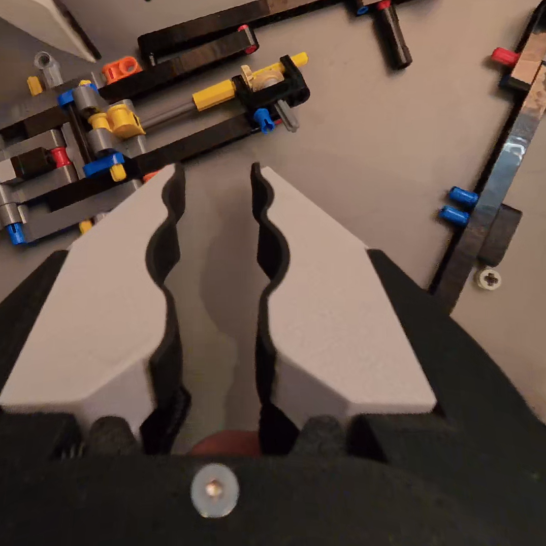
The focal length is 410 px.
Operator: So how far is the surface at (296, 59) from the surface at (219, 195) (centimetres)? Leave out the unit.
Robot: 6.2
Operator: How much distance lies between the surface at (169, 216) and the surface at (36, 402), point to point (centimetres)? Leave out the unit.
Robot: 5.2
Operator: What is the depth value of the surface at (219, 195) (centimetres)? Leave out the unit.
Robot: 16.2
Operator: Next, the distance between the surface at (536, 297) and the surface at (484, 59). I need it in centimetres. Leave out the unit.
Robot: 9.3
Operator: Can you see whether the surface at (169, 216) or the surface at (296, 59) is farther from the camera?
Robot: surface at (296, 59)
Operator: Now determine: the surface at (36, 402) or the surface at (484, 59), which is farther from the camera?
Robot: surface at (484, 59)
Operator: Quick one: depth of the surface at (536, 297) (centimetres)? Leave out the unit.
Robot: 16.9
